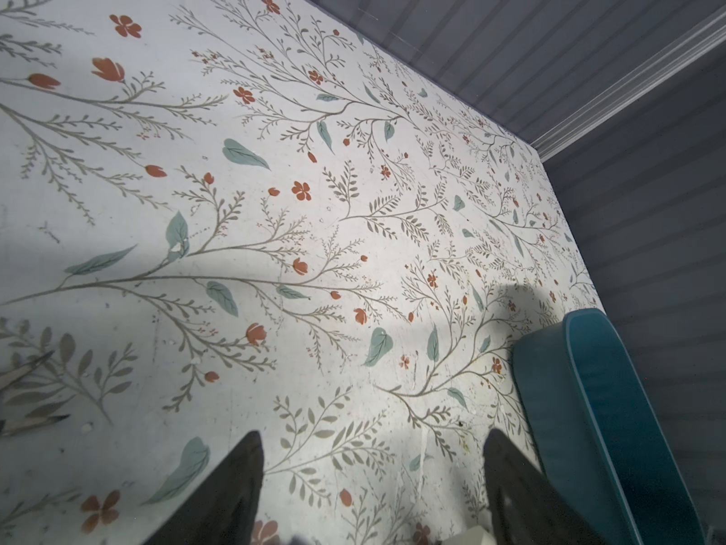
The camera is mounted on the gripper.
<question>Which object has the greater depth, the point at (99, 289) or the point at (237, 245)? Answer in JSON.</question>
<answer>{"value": "point at (237, 245)"}</answer>
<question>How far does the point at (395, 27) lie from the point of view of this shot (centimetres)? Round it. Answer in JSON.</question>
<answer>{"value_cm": 43}</answer>
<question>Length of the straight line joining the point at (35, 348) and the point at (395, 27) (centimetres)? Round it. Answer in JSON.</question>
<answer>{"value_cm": 49}</answer>
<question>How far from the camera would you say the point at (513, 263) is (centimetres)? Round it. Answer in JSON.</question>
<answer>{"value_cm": 41}</answer>
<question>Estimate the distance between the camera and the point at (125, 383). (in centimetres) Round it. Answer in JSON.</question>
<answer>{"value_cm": 14}</answer>
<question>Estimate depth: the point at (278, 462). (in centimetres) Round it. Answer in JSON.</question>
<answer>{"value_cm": 16}</answer>
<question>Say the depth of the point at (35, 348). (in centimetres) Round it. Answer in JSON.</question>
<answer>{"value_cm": 13}</answer>
